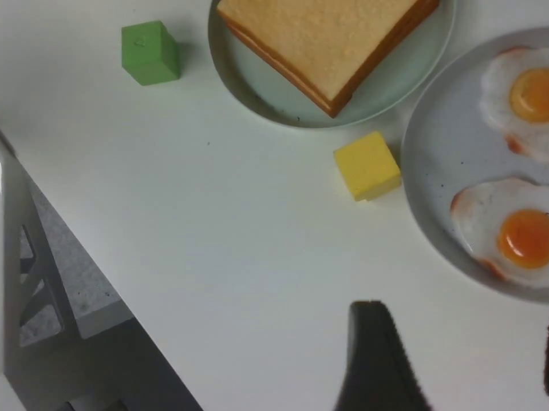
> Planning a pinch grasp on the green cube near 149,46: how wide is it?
0.047 metres.
